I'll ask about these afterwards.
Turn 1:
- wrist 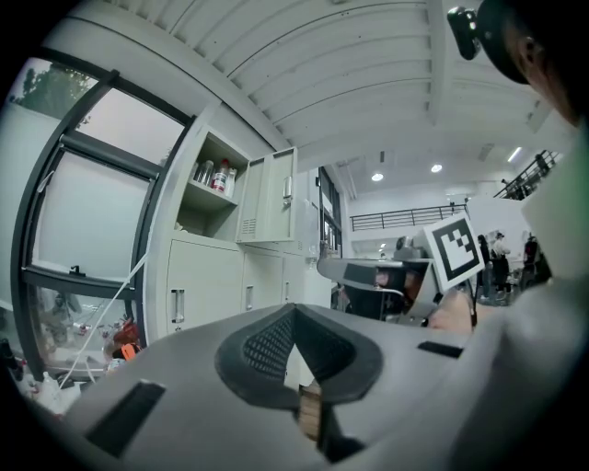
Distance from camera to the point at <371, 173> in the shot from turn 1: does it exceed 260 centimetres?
yep
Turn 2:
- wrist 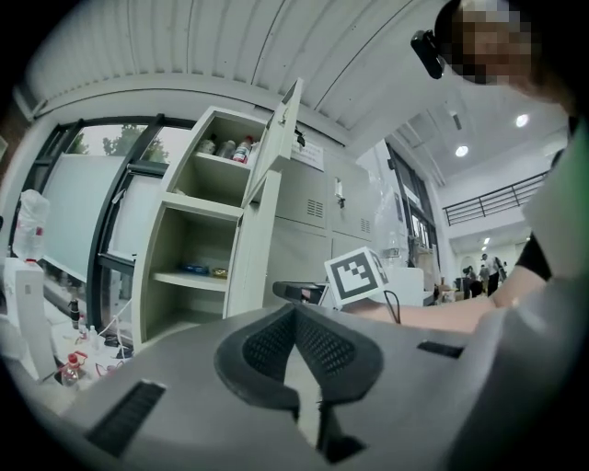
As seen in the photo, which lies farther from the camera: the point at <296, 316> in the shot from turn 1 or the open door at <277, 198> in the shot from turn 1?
the open door at <277, 198> in the shot from turn 1
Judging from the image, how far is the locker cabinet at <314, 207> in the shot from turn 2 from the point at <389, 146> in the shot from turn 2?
430.5 centimetres
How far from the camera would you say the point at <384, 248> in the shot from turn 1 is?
586.5 centimetres
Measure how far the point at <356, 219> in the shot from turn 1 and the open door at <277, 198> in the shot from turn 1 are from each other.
664.2 centimetres
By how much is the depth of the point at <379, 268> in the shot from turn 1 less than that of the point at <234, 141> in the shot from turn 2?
47.3 centimetres
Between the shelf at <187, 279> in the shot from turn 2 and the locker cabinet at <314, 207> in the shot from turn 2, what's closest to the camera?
the shelf
